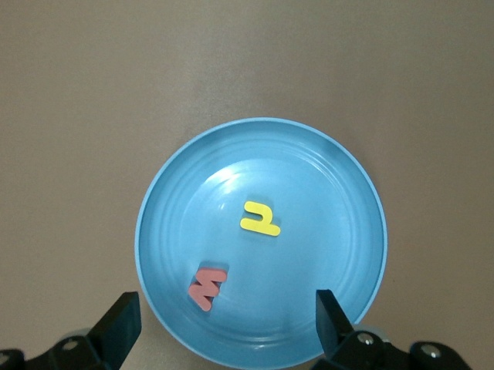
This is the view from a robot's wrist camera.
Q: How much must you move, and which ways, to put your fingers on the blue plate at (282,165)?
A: 40 mm right, 67 mm up and 94 mm forward, relative to the hand.
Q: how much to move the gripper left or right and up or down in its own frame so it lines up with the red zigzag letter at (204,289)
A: In the gripper's own frame, pointing the fingers straight at the red zigzag letter at (204,289) calls for a shift of 24 mm left and 34 mm down.
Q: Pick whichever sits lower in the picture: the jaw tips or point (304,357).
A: In the picture, point (304,357) appears lower than the jaw tips.
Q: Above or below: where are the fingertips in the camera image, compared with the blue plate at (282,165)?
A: The fingertips appear below the blue plate at (282,165) in the camera image.
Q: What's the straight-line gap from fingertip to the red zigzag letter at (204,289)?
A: About 88 mm straight-line.
